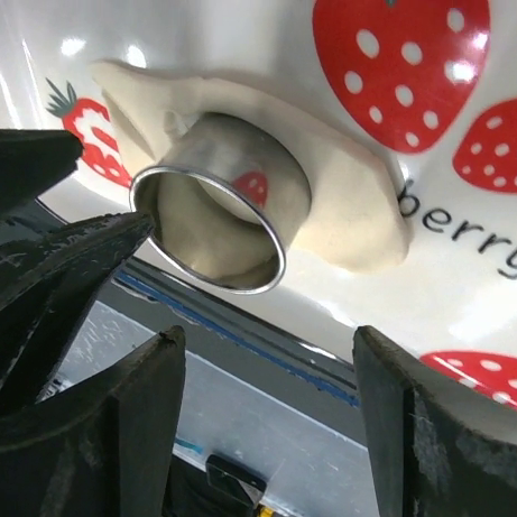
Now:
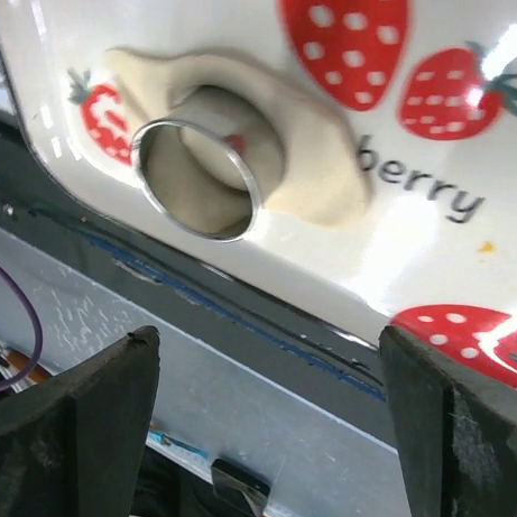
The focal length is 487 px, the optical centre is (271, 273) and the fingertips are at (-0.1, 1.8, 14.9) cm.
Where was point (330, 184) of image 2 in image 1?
[363, 229]
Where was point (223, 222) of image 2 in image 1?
[237, 265]
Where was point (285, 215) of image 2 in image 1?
[305, 253]
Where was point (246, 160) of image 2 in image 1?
[268, 211]
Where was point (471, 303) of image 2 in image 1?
[511, 354]
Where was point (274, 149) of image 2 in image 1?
[299, 188]
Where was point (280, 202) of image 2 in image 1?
[302, 240]
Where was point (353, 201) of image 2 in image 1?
[388, 250]
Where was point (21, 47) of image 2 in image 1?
out of view
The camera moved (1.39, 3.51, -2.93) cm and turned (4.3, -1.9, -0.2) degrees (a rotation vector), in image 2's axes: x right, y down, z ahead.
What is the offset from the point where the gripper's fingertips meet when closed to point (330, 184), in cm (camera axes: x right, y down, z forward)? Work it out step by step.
Same point in image 1: (363, 229)
Lens distortion: small
With the camera's turn undone = (363, 229) rotated by (-4.3, 1.9, 0.2) degrees = (380, 266)
Parallax in y = 266 - 184 = 82 px
Pixels from centre = 266 - 273 = -7 px
Depth = (focal length · move down - pixels from centre · move ahead) / parallax = (487 · 3.51 - (-7) · (-2.93)) / 82 = (1709.37 - 20.51) / 82 = 1688.86 / 82 = 20.6 cm
Right of the camera = (x - centre x) · depth / focal length = (330 - 271) · 20.6 / 487 = 2.5 cm
Down from the camera = (y - centre y) · depth / focal length = (184 - 273) · 20.6 / 487 = -3.8 cm
From the fingertips = (right, down, depth) - fingertips = (2.5, -3.8, 20.6) - (-0.1, 1.8, 14.9) = (2.6, -5.6, 5.7) cm
Is that point where the fingertips would close? no
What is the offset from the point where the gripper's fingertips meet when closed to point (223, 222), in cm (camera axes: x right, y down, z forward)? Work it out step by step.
Same point in image 1: (237, 265)
Lens distortion: small
With the camera's turn undone = (237, 265) rotated by (-4.3, 1.9, 0.2) degrees = (253, 301)
Parallax in y = 301 - 222 = 79 px
Pixels from centre = 301 - 273 = 28 px
Depth = (focal length · move down - pixels from centre · move ahead) / parallax = (487 · 3.51 - 28 · (-2.93)) / 79 = (1709.37 - (-82.04)) / 79 = 1791.41 / 79 = 22.7 cm
Right of the camera = (x - centre x) · depth / focal length = (223 - 271) · 22.7 / 487 = -2.2 cm
Down from the camera = (y - centre y) · depth / focal length = (222 - 273) · 22.7 / 487 = -2.4 cm
From the fingertips = (right, down, depth) - fingertips = (-2.2, -2.4, 22.7) - (-0.1, 1.8, 14.9) = (-2.1, -4.2, 7.8) cm
Is that point where the fingertips would close? no
